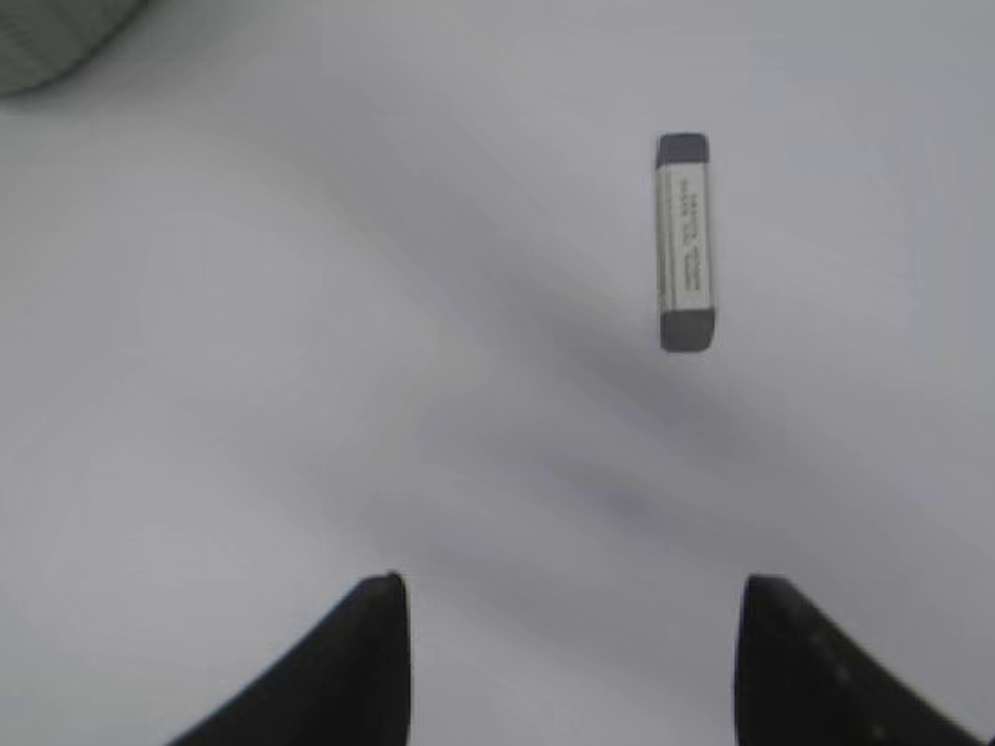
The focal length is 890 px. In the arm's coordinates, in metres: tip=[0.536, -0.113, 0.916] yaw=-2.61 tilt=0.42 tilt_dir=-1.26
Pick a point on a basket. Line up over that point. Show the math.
Basket: pixel (47, 28)
Going straight down, the gripper lands at: (517, 539)
Offset right in the picture: about -0.122 m
Offset up in the picture: about 0.133 m
Picture right, in the arm's axes = (cos(yaw), sin(yaw)) = (cos(-2.61), sin(-2.61)) = (-0.862, -0.507)
Picture up, in the arm's axes = (-sin(yaw), cos(yaw)) = (0.507, -0.862)
Move = offset right * picture right + offset up * picture up = -0.122 * (-0.862, -0.507) + 0.133 * (0.507, -0.862) = (0.173, -0.053) m
Goal = tip + move = (0.536, -0.113) + (0.173, -0.053) = (0.709, -0.166) m
Length of the move = sqrt(0.173^2 + (-0.053)^2) = 0.181 m
Lined up already (within 0.02 m)? 0.181 >= 0.02, so no
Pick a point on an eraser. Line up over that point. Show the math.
Eraser: pixel (684, 241)
Going straight down, the gripper lands at: (517, 539)
Offset right in the picture: about 0.050 m
Offset up in the picture: about 0.091 m
Picture right, in the arm's axes = (cos(yaw), sin(yaw)) = (cos(-2.61), sin(-2.61)) = (-0.862, -0.507)
Picture up, in the arm's axes = (-sin(yaw), cos(yaw)) = (0.507, -0.862)
Move = offset right * picture right + offset up * picture up = 0.050 * (-0.862, -0.507) + 0.091 * (0.507, -0.862) = (0.003, -0.104) m
Goal = tip + move = (0.536, -0.113) + (0.003, -0.104) = (0.539, -0.217) m
Length of the move = sqrt(0.003^2 + (-0.104)^2) = 0.104 m
Lined up already (within 0.02 m)? 0.104 >= 0.02, so no
